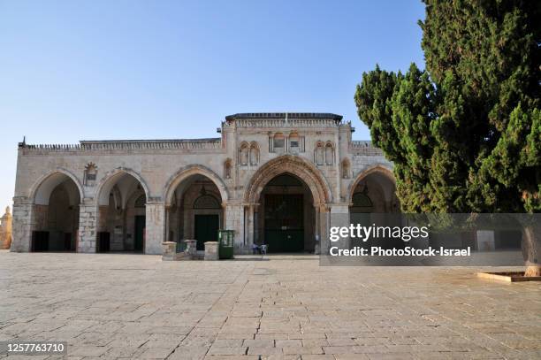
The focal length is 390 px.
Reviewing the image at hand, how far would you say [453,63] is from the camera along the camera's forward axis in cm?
1125

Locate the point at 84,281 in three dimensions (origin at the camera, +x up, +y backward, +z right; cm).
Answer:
(-266, -1009, -488)

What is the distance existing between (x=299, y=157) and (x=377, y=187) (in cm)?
701

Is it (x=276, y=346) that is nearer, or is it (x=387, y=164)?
(x=276, y=346)

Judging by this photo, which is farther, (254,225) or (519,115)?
(254,225)

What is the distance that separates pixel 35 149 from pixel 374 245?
72.6 feet

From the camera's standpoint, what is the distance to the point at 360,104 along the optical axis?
12.1m

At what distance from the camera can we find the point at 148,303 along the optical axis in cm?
703

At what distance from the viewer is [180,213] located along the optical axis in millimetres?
25875

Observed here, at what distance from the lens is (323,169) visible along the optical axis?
2255cm

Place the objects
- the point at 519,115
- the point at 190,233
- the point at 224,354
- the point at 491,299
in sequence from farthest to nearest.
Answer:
the point at 190,233
the point at 519,115
the point at 491,299
the point at 224,354

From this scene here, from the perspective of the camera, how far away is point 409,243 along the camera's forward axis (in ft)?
76.5

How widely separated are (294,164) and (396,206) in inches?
311

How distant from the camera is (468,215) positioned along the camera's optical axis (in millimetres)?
10250

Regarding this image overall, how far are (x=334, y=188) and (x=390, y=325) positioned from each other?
1719 cm

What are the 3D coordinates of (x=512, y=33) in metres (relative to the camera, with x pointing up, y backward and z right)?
(3.55, -9.30, 5.84)

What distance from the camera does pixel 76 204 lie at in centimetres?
2702

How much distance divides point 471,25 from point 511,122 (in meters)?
3.13

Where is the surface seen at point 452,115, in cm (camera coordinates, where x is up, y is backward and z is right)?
(162, -967, 456)

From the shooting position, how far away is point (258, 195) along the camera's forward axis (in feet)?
74.8

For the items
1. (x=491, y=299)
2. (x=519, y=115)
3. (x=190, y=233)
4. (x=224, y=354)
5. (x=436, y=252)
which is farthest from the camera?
(x=190, y=233)

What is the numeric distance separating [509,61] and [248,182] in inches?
599

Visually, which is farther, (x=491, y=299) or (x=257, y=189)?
(x=257, y=189)
